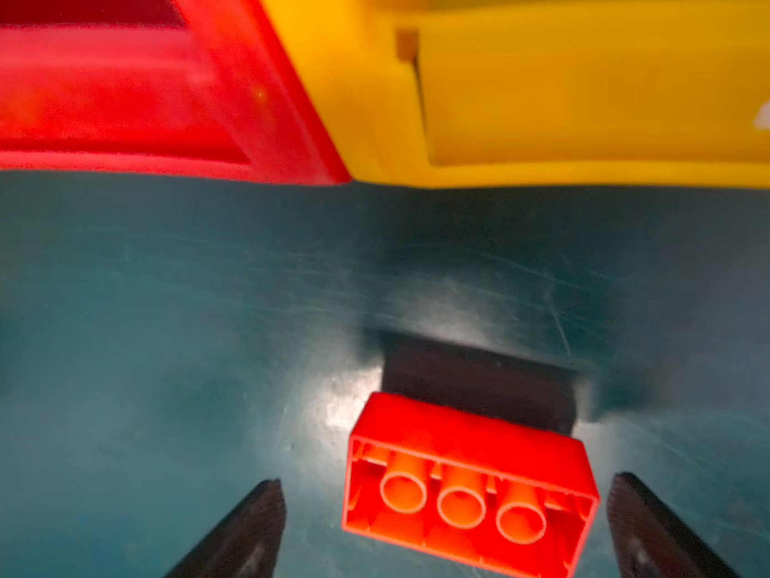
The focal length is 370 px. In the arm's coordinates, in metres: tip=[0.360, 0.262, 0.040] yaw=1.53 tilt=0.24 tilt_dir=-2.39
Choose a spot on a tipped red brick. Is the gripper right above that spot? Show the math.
Tipped red brick: at (472, 497)
Where the gripper would land: (429, 489)
Gap right in the picture ~ 0.011 m
Gap up in the picture ~ -0.006 m
Picture right, in the arm's axes = (cos(yaw), sin(yaw)) = (cos(1.53), sin(1.53)) = (0.041, 0.999)
Picture up, in the arm's axes = (-sin(yaw), cos(yaw)) = (-0.999, 0.041)
Move = gap right * picture right + gap up * picture up = 0.011 * (0.041, 0.999) + (-0.006) * (-0.999, 0.041) = (0.006, 0.011) m
Target = tip + move = (0.360, 0.262) + (0.006, 0.011) = (0.366, 0.273) m
Distance to move = sqrt(0.006**2 + 0.011**2) = 0.013 m
Lined up (within 0.02 m)? 0.013 < 0.02, so yes
